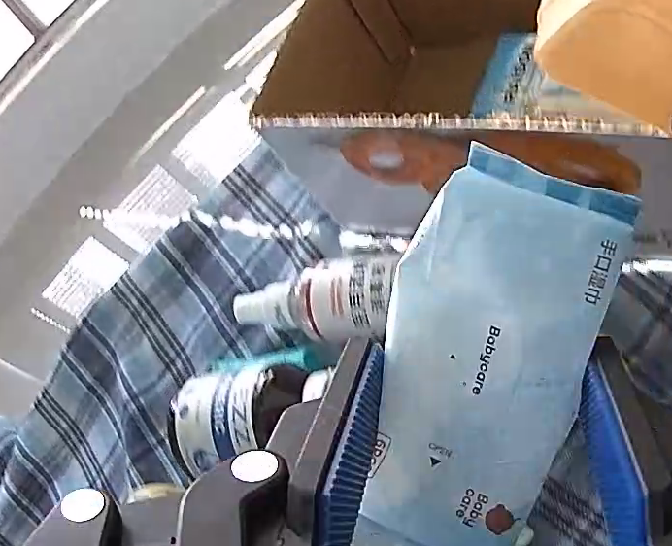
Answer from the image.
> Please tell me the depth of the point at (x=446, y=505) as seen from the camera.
11.4 cm
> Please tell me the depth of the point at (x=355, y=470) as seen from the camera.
9.7 cm
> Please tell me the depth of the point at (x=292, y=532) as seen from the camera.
7.8 cm
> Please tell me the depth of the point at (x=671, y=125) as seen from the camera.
11.5 cm
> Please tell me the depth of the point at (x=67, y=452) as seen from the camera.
35.5 cm
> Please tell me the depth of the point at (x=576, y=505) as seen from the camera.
20.7 cm
